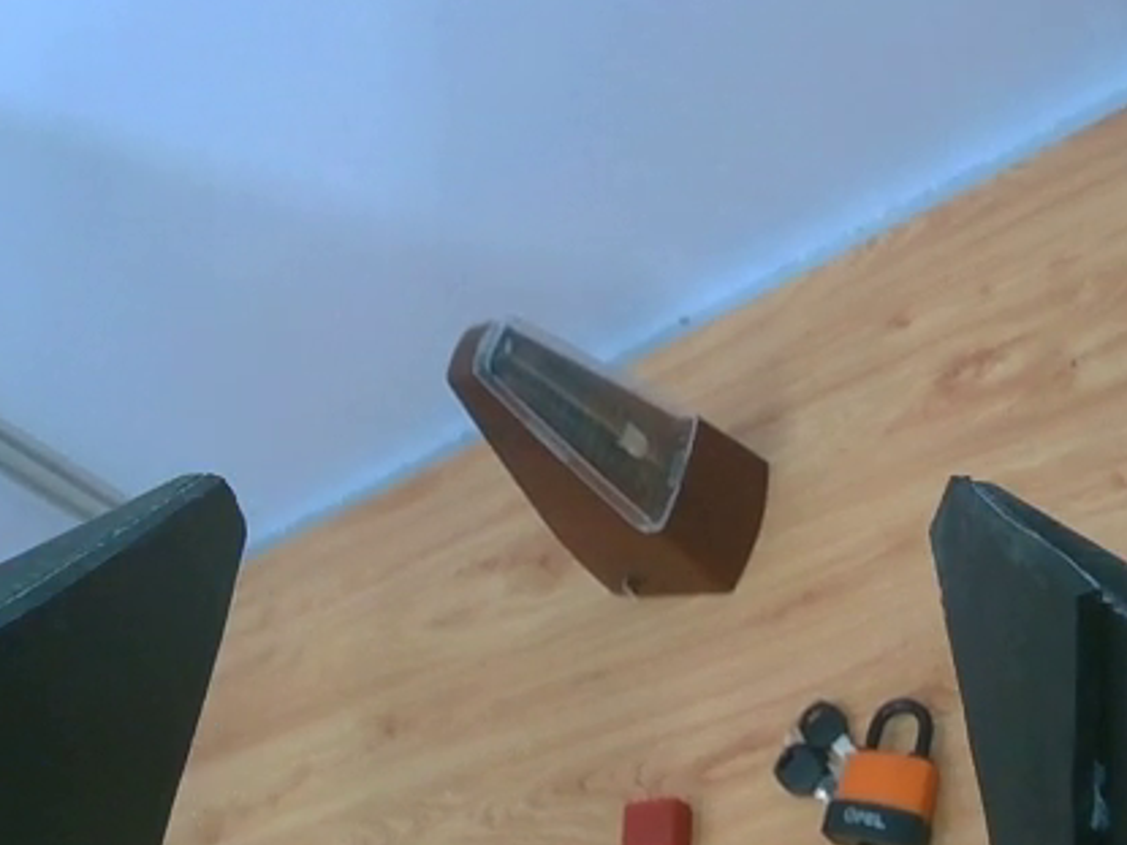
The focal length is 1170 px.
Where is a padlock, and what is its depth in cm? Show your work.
Location: (886, 794)
Edge pixels: (844, 771), (938, 784)
Size in the image = sqrt((938 - 844)^2 + (784 - 771)^2) = 95 px
True size ≈ 4.2 cm
Depth = focal length * true size / size in the image = 1170 * 4.2 / 95 = 51.7 cm
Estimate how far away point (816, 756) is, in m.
0.57
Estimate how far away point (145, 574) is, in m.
0.12
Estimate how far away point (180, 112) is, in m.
0.79
